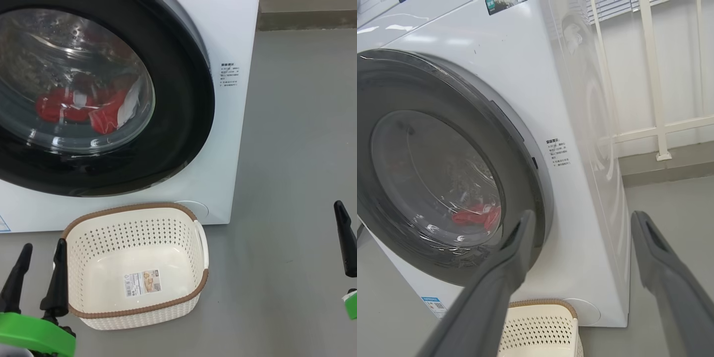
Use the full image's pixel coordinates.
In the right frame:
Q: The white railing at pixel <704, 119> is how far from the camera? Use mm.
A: around 925 mm
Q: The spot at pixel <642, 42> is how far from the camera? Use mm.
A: around 917 mm
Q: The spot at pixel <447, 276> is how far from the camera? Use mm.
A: around 568 mm
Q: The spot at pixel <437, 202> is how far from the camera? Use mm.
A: around 642 mm
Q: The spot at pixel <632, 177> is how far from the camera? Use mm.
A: around 1039 mm
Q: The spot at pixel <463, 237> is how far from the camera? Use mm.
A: around 582 mm
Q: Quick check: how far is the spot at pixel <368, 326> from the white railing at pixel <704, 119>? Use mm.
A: around 1523 mm
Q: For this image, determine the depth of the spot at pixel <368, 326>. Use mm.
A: around 935 mm
